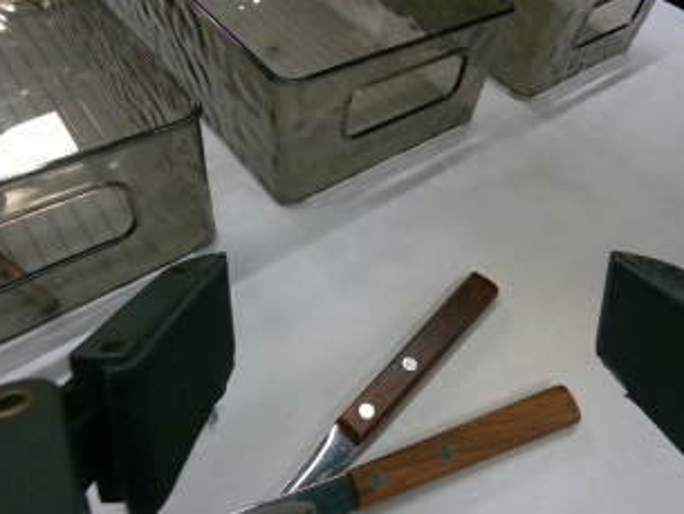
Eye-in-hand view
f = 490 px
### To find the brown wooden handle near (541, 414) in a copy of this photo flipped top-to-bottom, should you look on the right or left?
Right.

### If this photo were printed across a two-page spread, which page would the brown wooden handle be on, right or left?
Right.

